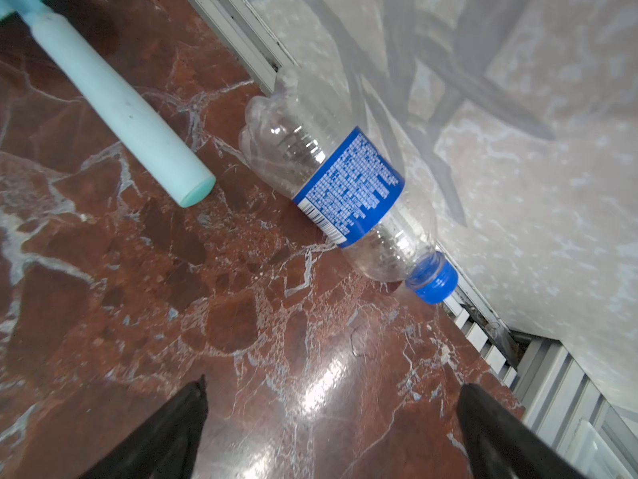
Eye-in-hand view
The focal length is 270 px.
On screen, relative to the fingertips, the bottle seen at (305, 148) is higher.
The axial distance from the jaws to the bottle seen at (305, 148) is 0.091 m.
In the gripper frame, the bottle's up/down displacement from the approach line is 0.064 m up.
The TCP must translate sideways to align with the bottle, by 0.011 m left.
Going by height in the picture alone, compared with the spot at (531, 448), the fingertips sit higher.
